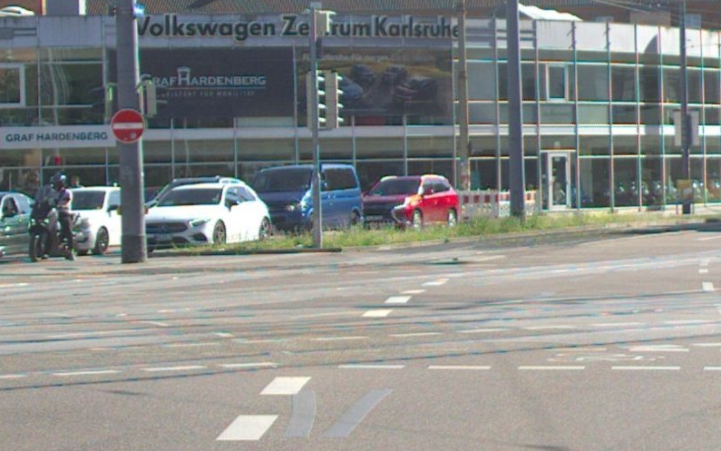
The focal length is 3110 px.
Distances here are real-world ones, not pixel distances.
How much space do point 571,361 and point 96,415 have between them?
529cm

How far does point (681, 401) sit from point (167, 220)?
1397 inches

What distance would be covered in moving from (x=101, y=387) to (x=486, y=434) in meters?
4.09

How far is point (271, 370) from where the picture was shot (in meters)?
23.2

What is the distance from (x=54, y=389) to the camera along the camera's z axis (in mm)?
21648

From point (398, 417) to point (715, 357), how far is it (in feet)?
17.1

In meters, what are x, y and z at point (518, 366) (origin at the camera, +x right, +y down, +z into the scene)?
(1.18, 1.05, 23.35)

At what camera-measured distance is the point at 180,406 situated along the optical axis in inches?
794

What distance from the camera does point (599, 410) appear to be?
783 inches

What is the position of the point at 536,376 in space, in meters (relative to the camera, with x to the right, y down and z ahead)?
(1.27, 1.08, 22.48)

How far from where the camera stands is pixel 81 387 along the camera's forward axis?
21.7 metres

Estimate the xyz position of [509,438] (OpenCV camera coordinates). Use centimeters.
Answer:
(87, 125, 1824)

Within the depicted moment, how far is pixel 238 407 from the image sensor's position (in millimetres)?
20111

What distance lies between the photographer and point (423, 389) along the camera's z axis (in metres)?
21.4

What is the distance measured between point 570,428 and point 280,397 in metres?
2.89

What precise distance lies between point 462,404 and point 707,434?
2275mm

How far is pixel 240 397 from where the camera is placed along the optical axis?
820 inches

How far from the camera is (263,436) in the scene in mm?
18471
